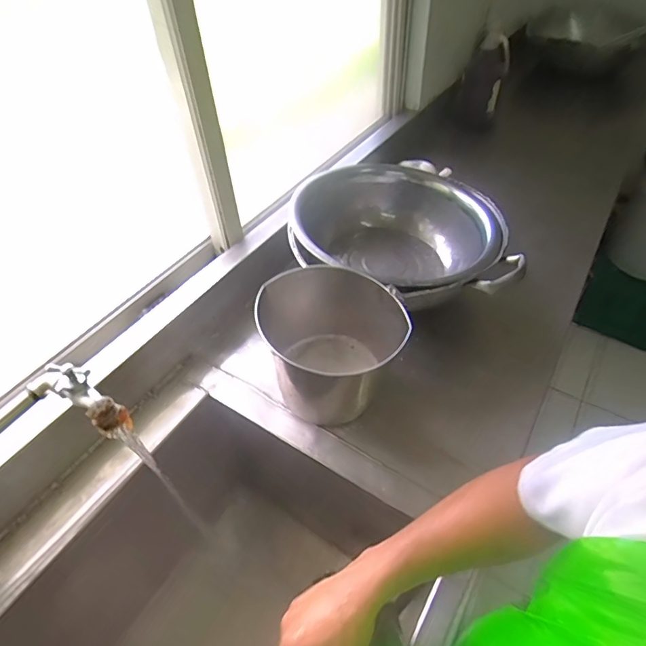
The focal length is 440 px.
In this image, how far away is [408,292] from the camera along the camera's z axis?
748 mm

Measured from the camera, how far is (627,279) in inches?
70.31

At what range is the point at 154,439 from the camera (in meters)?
0.74

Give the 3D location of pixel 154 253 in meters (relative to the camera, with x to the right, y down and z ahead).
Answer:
(-0.376, -0.155, 0.983)

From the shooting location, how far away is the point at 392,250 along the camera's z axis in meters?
1.05

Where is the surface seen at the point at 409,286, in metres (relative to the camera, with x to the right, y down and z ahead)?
(0.147, -0.062, 0.748)

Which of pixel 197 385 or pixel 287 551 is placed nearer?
pixel 197 385

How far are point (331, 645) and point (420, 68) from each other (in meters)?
1.30

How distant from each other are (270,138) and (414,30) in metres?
0.62

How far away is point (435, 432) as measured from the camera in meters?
0.75

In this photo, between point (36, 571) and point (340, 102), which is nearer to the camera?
point (36, 571)

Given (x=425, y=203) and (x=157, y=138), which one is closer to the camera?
(x=157, y=138)

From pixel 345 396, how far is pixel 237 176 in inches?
47.16

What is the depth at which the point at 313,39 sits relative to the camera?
125.4 centimetres

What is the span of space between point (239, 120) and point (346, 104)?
1.402 feet

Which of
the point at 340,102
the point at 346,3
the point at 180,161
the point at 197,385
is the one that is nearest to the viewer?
the point at 197,385

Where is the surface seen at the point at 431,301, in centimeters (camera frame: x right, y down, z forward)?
(19.4, -3.8, 78.6)

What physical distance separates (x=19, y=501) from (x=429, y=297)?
72.1 cm

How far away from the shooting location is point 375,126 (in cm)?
131.6

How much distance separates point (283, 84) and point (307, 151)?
0.23 metres

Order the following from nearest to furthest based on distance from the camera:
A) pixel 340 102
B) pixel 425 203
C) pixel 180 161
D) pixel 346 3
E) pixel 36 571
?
pixel 36 571 < pixel 180 161 < pixel 425 203 < pixel 346 3 < pixel 340 102

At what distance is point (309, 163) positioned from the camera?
157.2 centimetres

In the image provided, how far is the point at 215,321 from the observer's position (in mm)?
869
